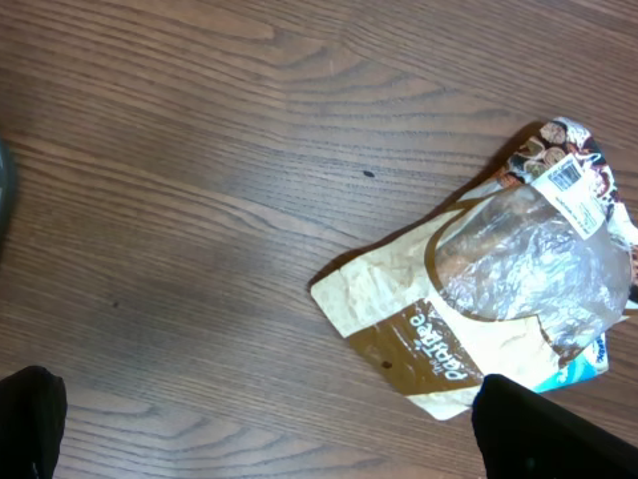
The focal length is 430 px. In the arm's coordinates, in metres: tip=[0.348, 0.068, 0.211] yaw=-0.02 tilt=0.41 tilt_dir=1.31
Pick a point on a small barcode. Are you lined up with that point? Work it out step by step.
Small barcode: at (564, 177)
Spot straight below the gripper: (233, 271)
Offset right in the image ~ 0.220 m
Offset up in the image ~ 0.066 m
Image right, in the arm's axes = (cos(yaw), sin(yaw)) = (cos(-0.02), sin(-0.02)) = (1.000, -0.020)
Image up, in the arm's axes = (-sin(yaw), cos(yaw)) = (0.020, 1.000)
Move = offset right * image right + offset up * image up = 0.220 * (1.000, -0.020) + 0.066 * (0.020, 1.000) = (0.221, 0.062) m
Goal = tip + move = (0.348, 0.068) + (0.221, 0.062) = (0.569, 0.130) m
Length of the move = sqrt(0.221**2 + 0.062**2) = 0.230 m
Lined up (within 0.02 m)? 0.230 >= 0.02, so no
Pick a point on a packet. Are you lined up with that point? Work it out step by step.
Packet: at (496, 292)
Spot straight below the gripper: (233, 271)
Offset right in the image ~ 0.169 m
Offset up in the image ~ -0.009 m
Image right, in the arm's axes = (cos(yaw), sin(yaw)) = (cos(-0.02), sin(-0.02)) = (1.000, -0.020)
Image up, in the arm's axes = (-sin(yaw), cos(yaw)) = (0.020, 1.000)
Move = offset right * image right + offset up * image up = 0.169 * (1.000, -0.020) + (-0.009) * (0.020, 1.000) = (0.169, -0.012) m
Goal = tip + move = (0.348, 0.068) + (0.169, -0.012) = (0.517, 0.056) m
Length of the move = sqrt(0.169**2 + (-0.012)**2) = 0.169 m
Lined up (within 0.02 m)? 0.169 >= 0.02, so no
